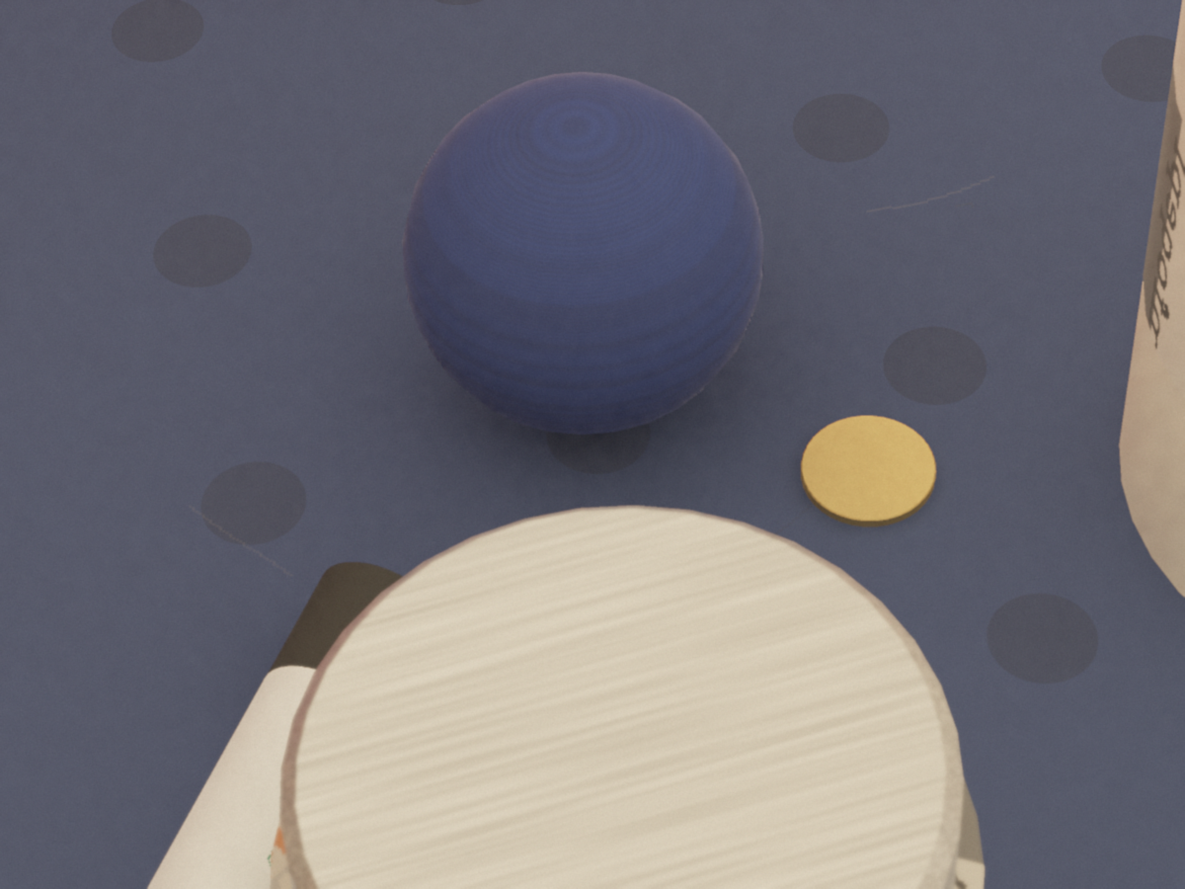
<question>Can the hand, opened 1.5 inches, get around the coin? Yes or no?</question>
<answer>Yes</answer>
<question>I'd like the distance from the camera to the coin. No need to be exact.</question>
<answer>Approximately 20 inches</answer>
